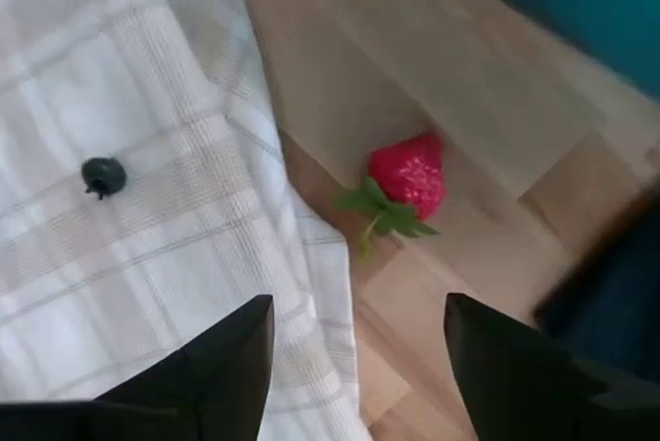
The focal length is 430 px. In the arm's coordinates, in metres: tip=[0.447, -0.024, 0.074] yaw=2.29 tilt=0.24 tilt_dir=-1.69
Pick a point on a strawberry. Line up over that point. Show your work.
Strawberry: pixel (399, 195)
Going straight down, the gripper lands at: (378, 249)
Error right in the image ≈ 0.008 m
Error up in the image ≈ 0.026 m
Image right, in the arm's axes = (cos(yaw), sin(yaw)) = (cos(2.29), sin(2.29)) = (-0.659, 0.752)
Image up, in the arm's axes = (-sin(yaw), cos(yaw)) = (-0.752, -0.659)
Move = error right × image right + error up × image up = 0.008 × (-0.659, 0.752) + 0.026 × (-0.752, -0.659) = (-0.025, -0.011) m
New position = tip + move = (0.447, -0.024) + (-0.025, -0.011) = (0.422, -0.035) m
Distance to move = √((-0.025)² + (-0.011)²) = 0.027 m
Lined up before the move (within 0.02 m)? 0.027 ≥ 0.02, so no
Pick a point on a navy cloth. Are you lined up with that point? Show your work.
Navy cloth: pixel (644, 315)
Going straight down, the gripper lands at: (378, 249)
Error right in the image ≈ 0.106 m
Error up in the image ≈ -0.022 m
Image right, in the arm's axes = (cos(yaw), sin(yaw)) = (cos(2.29), sin(2.29)) = (-0.659, 0.752)
Image up, in the arm's axes = (-sin(yaw), cos(yaw)) = (-0.752, -0.659)
Move = error right × image right + error up × image up = 0.106 × (-0.659, 0.752) + (-0.022) × (-0.752, -0.659) = (-0.053, 0.094) m
New position = tip + move = (0.447, -0.024) + (-0.053, 0.094) = (0.394, 0.070) m
Distance to move = √((-0.053)² + 0.094²) = 0.108 m
Lined up (within 0.02 m)? 0.108 ≥ 0.02, so no
